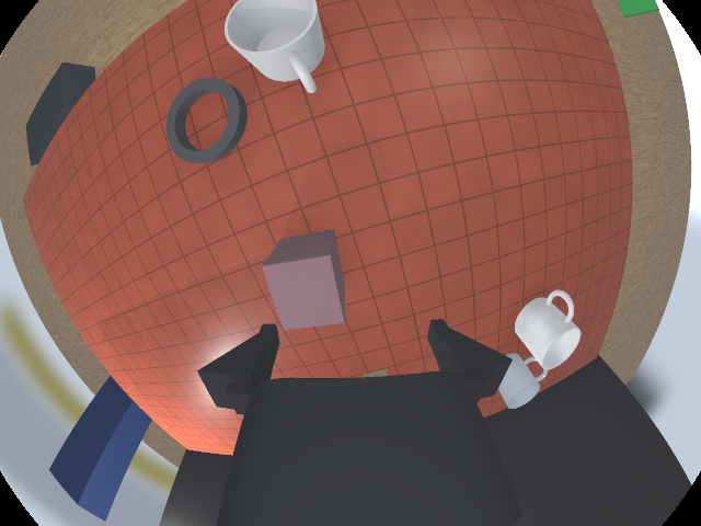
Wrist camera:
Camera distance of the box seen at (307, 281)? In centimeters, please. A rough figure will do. 24cm
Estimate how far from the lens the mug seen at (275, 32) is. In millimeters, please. 198mm
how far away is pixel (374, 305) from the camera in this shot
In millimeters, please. 347mm
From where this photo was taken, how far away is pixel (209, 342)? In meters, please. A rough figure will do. 0.38m
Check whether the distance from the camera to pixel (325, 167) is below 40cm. yes
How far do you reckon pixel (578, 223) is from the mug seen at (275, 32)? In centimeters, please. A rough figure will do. 52cm
